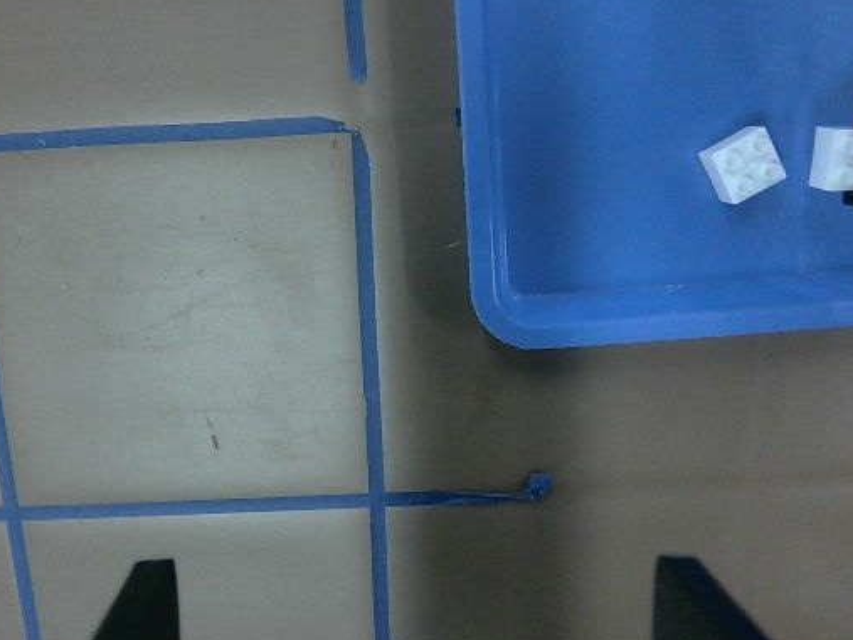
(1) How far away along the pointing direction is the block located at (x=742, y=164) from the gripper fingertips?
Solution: Roughly 28.5 cm.
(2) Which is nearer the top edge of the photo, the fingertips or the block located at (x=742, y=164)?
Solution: The block located at (x=742, y=164).
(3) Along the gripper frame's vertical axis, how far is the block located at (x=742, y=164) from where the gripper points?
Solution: 9.4 cm up.
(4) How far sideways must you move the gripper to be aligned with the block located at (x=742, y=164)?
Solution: 19.7 cm to the right.
